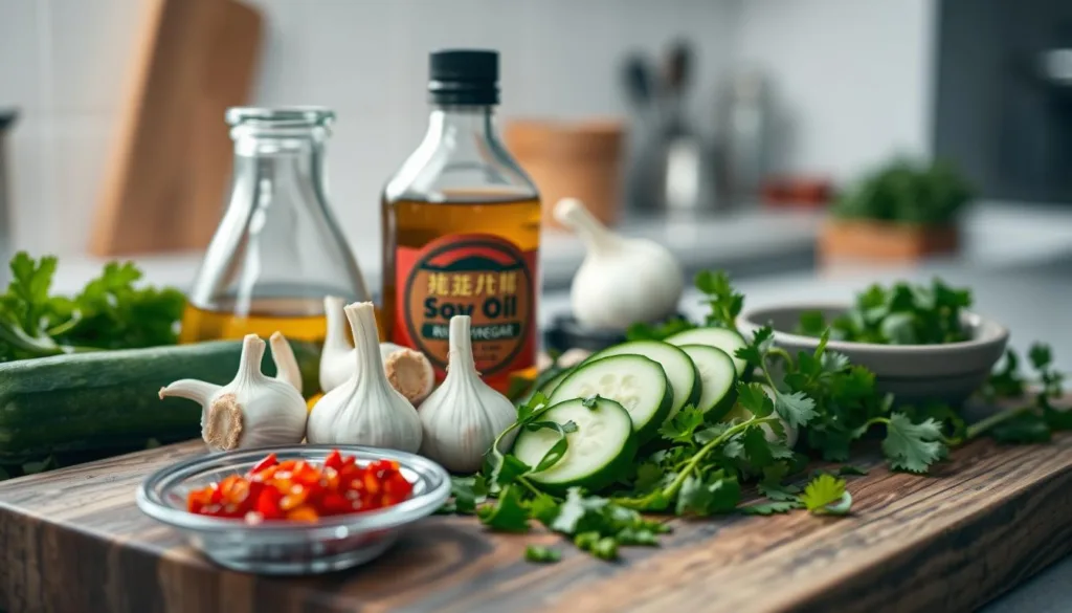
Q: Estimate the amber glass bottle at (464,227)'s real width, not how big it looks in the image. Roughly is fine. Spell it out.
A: Eight centimetres.
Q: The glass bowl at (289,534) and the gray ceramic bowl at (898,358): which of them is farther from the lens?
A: The gray ceramic bowl.
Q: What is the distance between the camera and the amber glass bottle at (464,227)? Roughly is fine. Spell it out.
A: Ninety-five centimetres.
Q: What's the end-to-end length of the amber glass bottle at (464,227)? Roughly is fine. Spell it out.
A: Seventeen centimetres.
